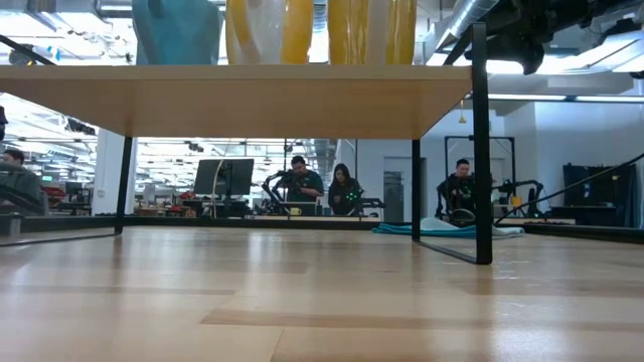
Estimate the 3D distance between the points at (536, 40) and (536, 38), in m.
0.005
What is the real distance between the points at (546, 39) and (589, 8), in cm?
5.2
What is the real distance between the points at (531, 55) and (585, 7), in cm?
11.2
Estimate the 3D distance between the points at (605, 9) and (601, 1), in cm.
1.8
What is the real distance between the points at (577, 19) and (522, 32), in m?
0.067
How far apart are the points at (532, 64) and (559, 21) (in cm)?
8.0
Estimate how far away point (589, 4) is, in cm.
38.8
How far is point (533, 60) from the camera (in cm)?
47.4
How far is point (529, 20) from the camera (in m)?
0.436
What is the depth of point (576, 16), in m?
0.404
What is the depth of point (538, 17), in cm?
42.9
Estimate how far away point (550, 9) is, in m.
0.404
